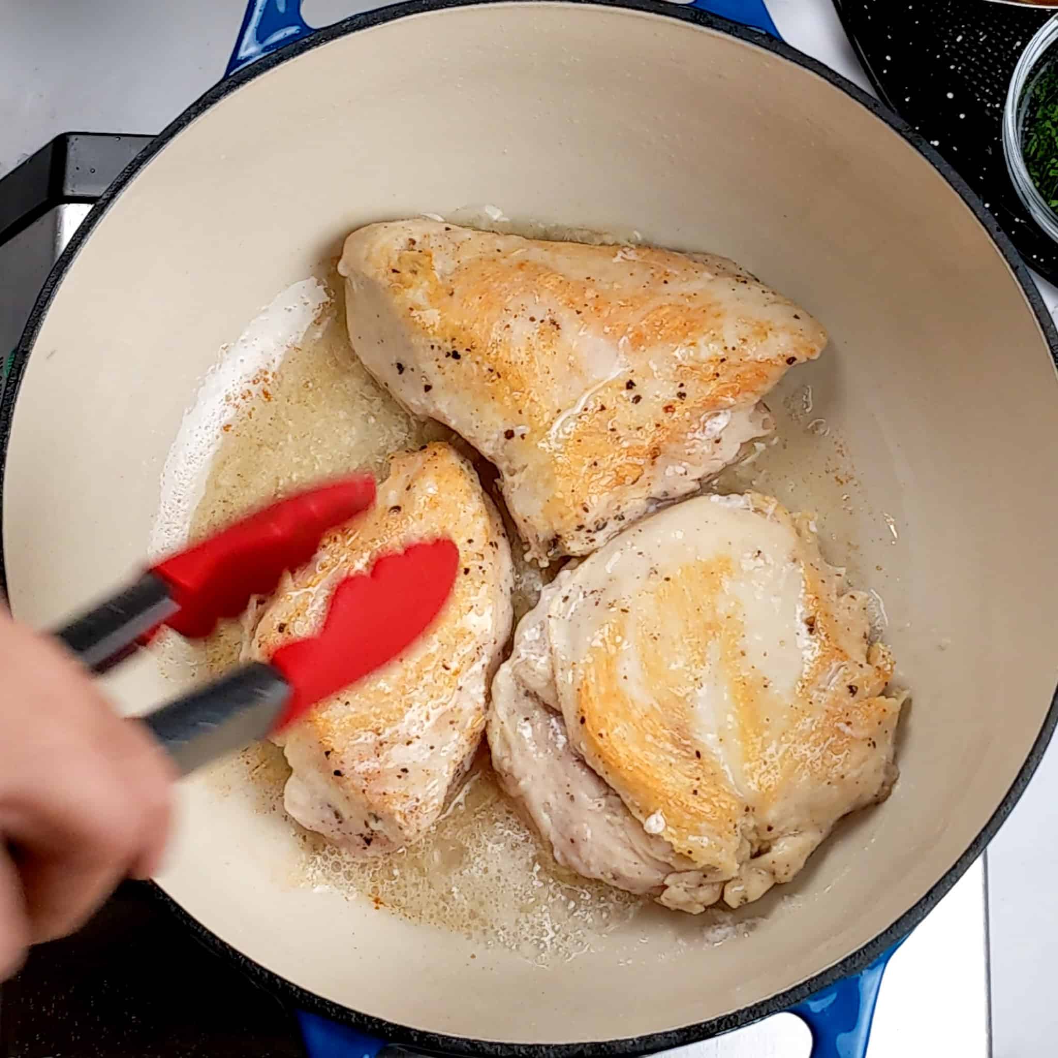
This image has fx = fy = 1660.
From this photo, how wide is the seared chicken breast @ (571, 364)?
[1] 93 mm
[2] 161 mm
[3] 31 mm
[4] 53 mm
1
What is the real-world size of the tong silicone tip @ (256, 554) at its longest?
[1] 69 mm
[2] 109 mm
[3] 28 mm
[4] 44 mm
1
